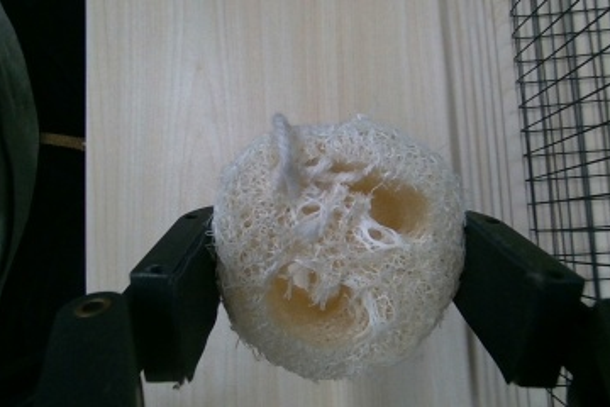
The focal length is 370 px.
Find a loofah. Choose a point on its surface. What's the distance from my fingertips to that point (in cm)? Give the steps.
Where the fingertips would meet: pixel (328, 224), depth ≈ 11.2 cm
Loofah: pixel (338, 221), depth ≈ 7.1 cm
Ahead = object depth - fingertip depth = 7.1 - 11.2 = -4.1 cm
Right of the fingertips ≈ -0.1 cm
Down from the fingertips ≈ -0.3 cm
Straight-line distance = √(ahead² + right² + down²) = √((-4.1)² + (-0.1)² + (-0.3)²) = 4.1 cm
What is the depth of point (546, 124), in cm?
19.6
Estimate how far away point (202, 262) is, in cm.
7.8
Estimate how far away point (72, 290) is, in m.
0.307
